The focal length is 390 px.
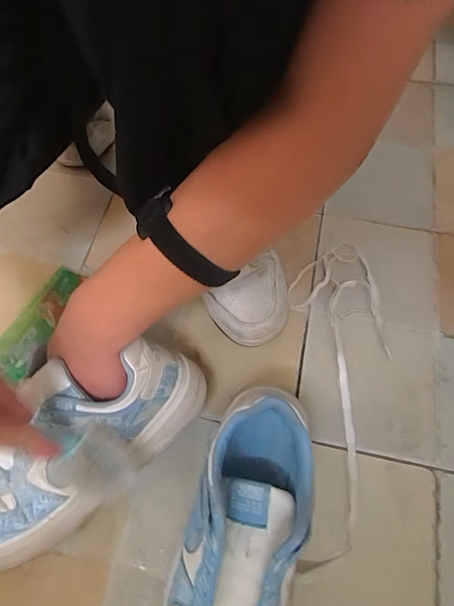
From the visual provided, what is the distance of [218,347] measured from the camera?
0.472 m

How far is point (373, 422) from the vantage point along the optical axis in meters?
0.429

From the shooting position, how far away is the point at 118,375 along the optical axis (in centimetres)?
34.7

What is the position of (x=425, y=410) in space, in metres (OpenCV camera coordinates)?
(0.222, 0.121, 0.438)

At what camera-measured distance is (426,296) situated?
1.632 ft

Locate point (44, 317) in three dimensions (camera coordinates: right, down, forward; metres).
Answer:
(-0.223, 0.017, 0.477)

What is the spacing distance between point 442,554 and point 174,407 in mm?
303

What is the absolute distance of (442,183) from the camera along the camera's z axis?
1.866 feet

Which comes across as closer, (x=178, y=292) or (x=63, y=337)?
(x=178, y=292)

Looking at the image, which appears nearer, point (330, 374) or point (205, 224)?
point (205, 224)

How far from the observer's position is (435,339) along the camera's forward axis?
47.4 cm

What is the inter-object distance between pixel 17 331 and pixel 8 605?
270 mm

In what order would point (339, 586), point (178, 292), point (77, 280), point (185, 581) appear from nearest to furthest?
point (178, 292) → point (185, 581) → point (339, 586) → point (77, 280)

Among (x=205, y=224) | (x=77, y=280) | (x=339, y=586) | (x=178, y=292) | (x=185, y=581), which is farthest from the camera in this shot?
(x=77, y=280)

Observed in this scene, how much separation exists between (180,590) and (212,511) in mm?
88

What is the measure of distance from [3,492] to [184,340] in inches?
8.98

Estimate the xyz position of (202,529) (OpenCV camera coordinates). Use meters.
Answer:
(-0.020, 0.188, 0.325)

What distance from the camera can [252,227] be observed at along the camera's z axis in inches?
9.61

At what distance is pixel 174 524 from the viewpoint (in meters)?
0.396

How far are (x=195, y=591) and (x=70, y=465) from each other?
14.6 centimetres

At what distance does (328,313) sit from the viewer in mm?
476

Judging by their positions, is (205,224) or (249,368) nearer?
(205,224)

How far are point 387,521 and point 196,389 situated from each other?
23.9 cm
